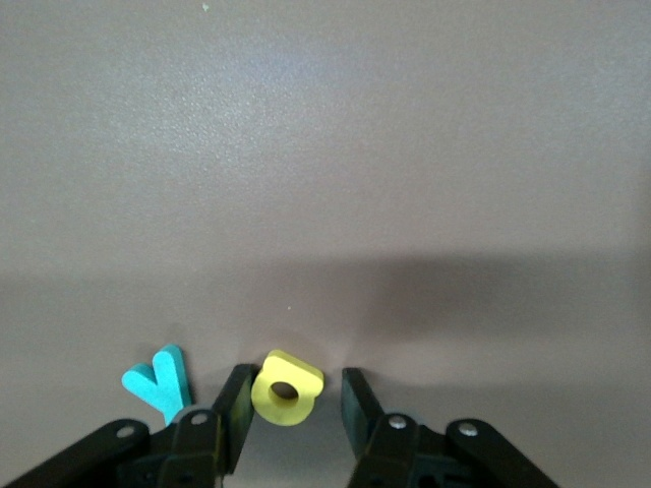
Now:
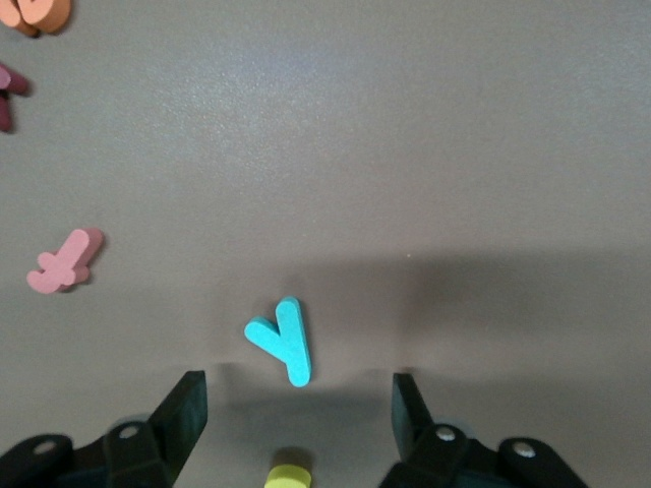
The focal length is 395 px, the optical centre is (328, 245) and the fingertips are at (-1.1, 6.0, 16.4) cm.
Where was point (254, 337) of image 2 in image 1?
[132, 387]
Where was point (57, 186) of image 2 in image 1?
out of view
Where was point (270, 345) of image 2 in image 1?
[147, 395]
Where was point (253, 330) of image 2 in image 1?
[131, 380]
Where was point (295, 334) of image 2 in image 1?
[172, 383]
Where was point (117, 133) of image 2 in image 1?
out of view
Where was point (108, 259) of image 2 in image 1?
out of view
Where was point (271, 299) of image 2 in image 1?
[154, 346]
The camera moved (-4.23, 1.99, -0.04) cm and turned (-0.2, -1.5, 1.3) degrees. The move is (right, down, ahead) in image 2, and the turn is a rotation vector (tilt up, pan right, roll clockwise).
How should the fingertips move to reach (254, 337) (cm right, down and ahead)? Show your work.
In image 1: (132, 387)
Lens distortion: small
With the camera's turn undone = (132, 387) rotated by (0.2, 1.5, -1.3) degrees = (148, 388)
Disparity in x = 148 − 254 = -106 px
Pixels from centre = 148 − 328 = -180 px
Depth = (focal length × move right − pixels from centre × move ahead) ÷ disparity = (395 × (-4.23) − (-180) × (-0.04)) ÷ (-106) = (-1670.85 − 7.2) ÷ (-106) = -1678.05 ÷ (-106) = 15.8 cm
Right of the camera = (x − centre x) × depth ÷ focal length = (254 − 328) × 15.8 ÷ 395 = -3.0 cm
Down from the camera = (y − centre y) × depth ÷ focal length = (337 − 245) × 15.8 ÷ 395 = 3.7 cm
Offset = (right, down, depth) − fingertips = (-3.0, 3.7, 15.8) − (-1.1, 6.0, 16.4) = (-1.9, -2.3, -0.6) cm
Between the fingers? no
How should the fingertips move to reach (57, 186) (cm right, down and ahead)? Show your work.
In image 1: out of view, so can't triangulate
Depth ≈ 16.2 cm
Right of the camera = (x − centre x) × depth ÷ focal length = (57 − 328) × 16.2 ÷ 395 = -11.1 cm
Down from the camera = (y − centre y) × depth ÷ focal length = (186 − 245) × 16.2 ÷ 395 = -2.4 cm
Offset = (right, down, depth) − fingertips = (-11.1, -2.4, 16.2) − (-1.1, 6.0, 16.4) = (-10.0, -8.4, -0.2) cm
Between the fingers? no
